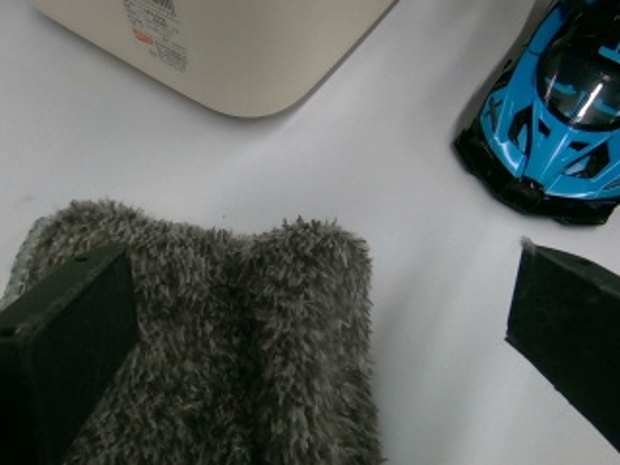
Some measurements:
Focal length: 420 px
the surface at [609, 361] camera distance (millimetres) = 73
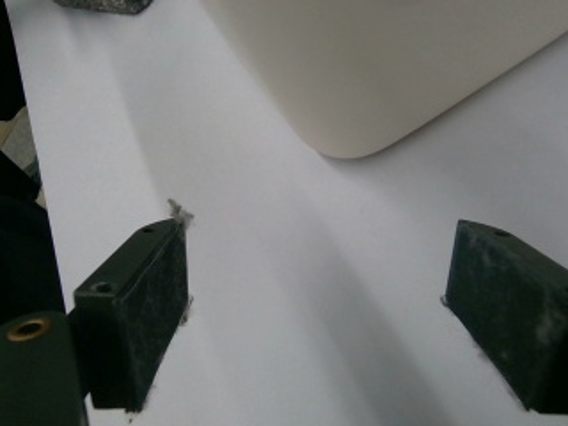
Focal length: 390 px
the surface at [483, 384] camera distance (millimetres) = 139
